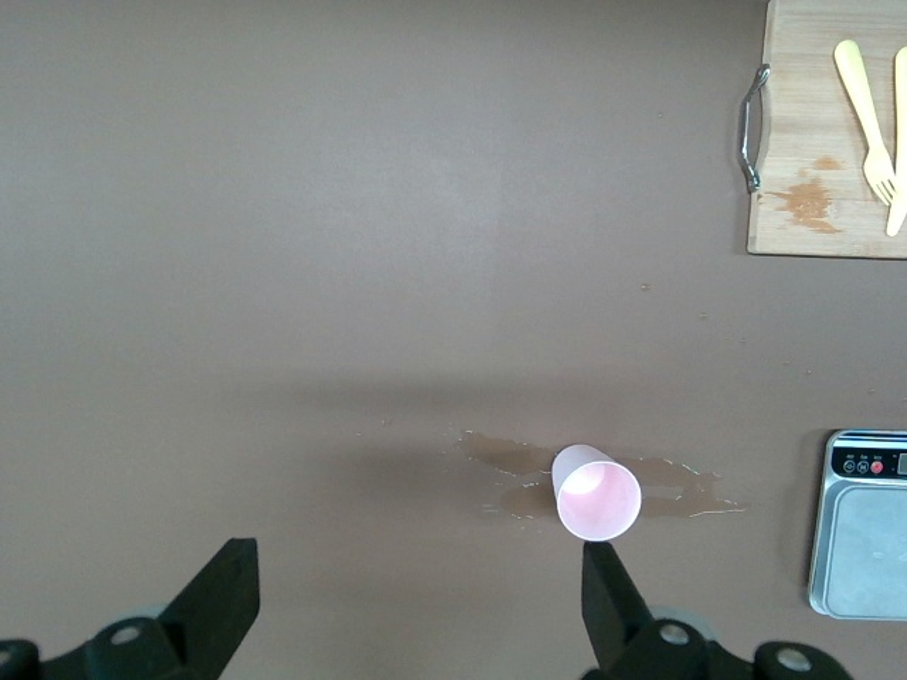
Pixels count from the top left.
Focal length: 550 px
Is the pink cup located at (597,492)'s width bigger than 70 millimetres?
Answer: yep
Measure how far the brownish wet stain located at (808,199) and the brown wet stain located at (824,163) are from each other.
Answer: 36 millimetres
